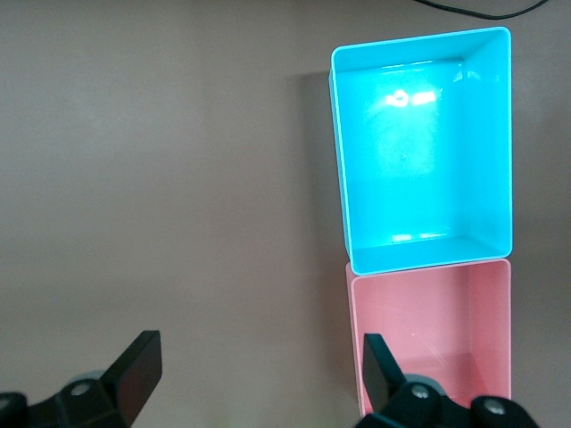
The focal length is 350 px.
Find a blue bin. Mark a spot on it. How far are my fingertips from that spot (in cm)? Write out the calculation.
Where the fingertips would meet: at (264, 341), depth ≈ 16.4 cm
Blue bin: at (421, 104), depth ≈ 56.7 cm
Ahead = object depth - fingertip depth = 56.7 - 16.4 = 40.3 cm
Right of the fingertips ≈ 23.2 cm
Down from the fingertips ≈ -24.3 cm
Straight-line distance = sqrt(ahead^2 + right^2 + down^2) = sqrt(40.3^2 + 23.2^2 + (-24.3)^2) = 52.5 cm
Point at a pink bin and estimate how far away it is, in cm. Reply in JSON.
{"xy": [442, 320], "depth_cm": 63.2}
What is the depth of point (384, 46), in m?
0.461
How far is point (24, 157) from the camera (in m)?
0.569
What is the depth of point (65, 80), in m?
0.550
